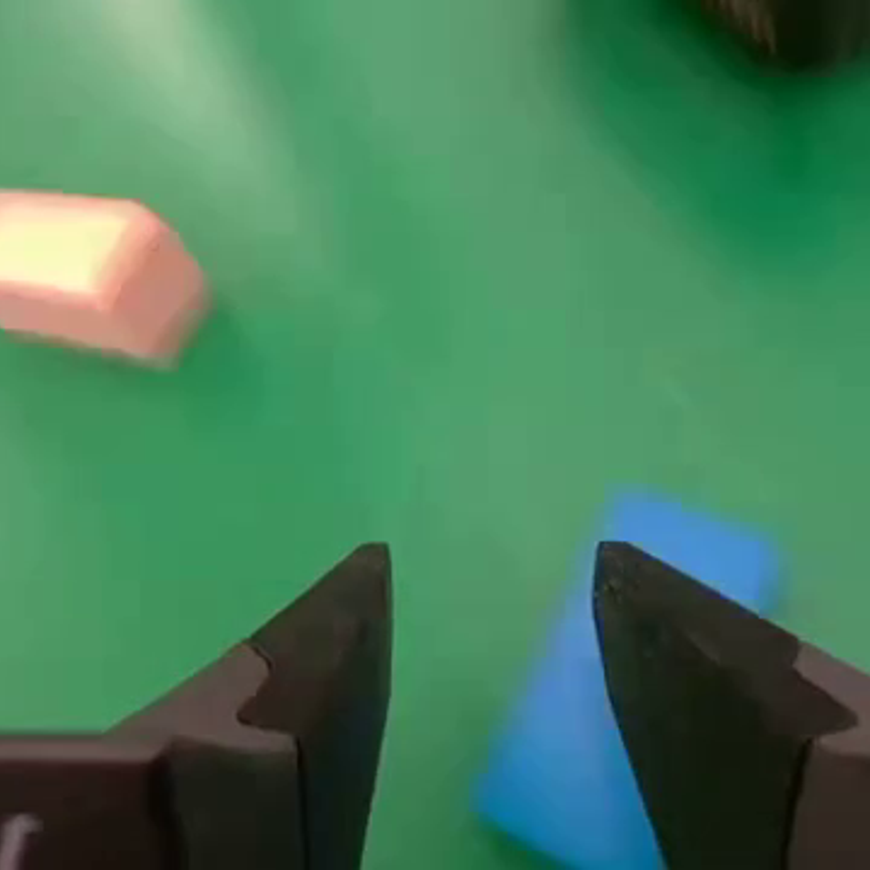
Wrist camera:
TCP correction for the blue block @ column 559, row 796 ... Right by 12 mm and down by 38 mm
